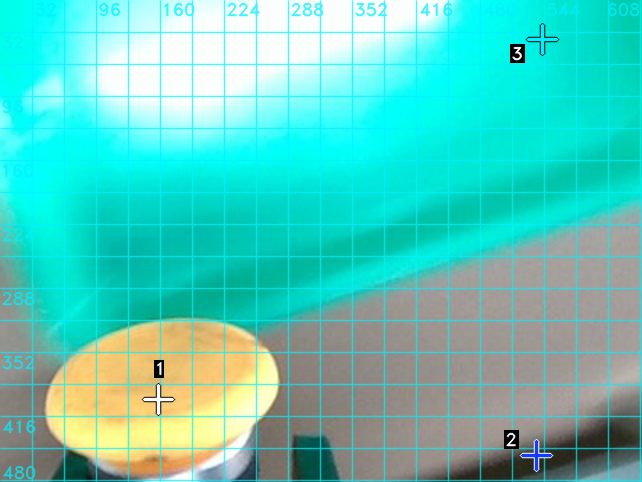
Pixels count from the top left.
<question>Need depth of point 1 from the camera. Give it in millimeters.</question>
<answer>133</answer>
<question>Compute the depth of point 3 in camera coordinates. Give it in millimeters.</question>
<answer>299</answer>
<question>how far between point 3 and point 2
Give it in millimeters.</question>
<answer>165</answer>
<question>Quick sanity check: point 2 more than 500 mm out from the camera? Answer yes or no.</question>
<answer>no</answer>
